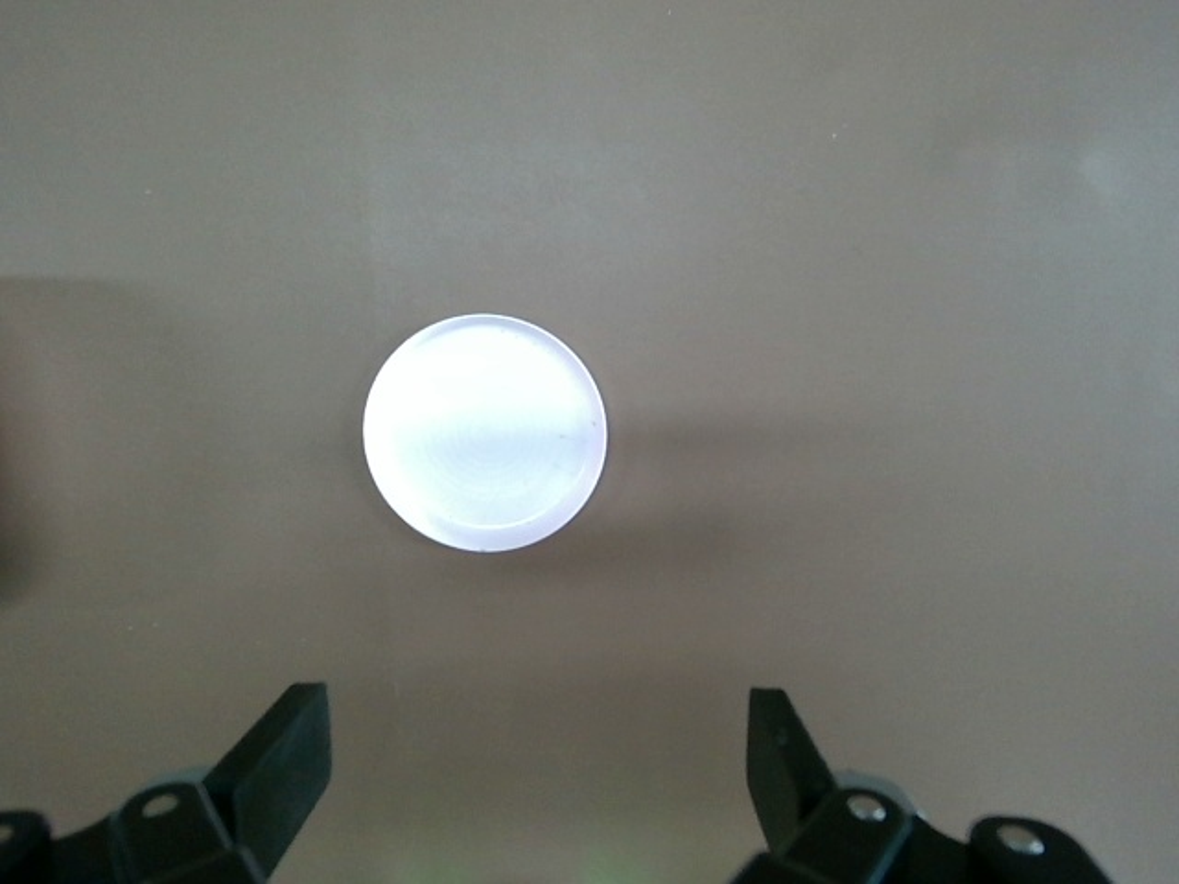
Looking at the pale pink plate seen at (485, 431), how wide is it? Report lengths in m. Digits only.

0.187

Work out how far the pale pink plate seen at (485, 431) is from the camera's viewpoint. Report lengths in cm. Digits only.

56.1

